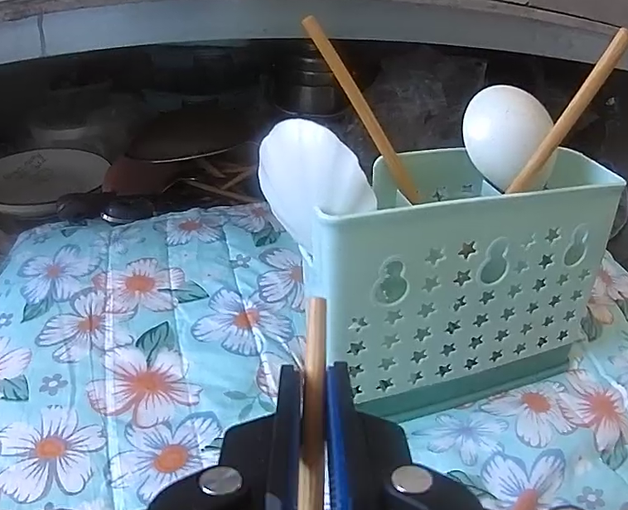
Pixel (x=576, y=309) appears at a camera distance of 11.6 inches.
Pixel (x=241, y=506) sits 2.8 inches from the camera.
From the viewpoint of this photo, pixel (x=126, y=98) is 28.0 inches away.
